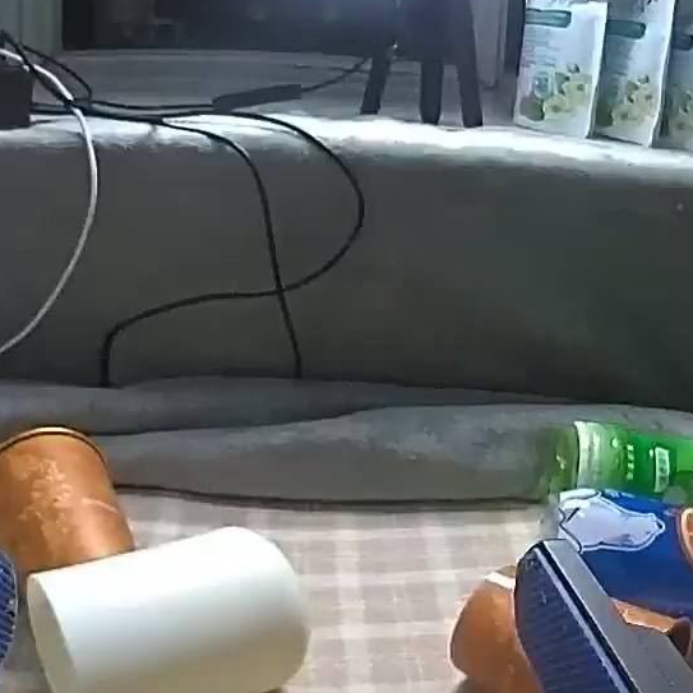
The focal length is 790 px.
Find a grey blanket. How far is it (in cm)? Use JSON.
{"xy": [227, 439], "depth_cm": 44.1}
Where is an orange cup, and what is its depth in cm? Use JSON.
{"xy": [42, 497], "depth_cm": 33.6}
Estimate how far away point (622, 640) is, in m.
0.086
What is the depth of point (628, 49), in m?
0.575
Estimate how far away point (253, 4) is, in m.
1.150
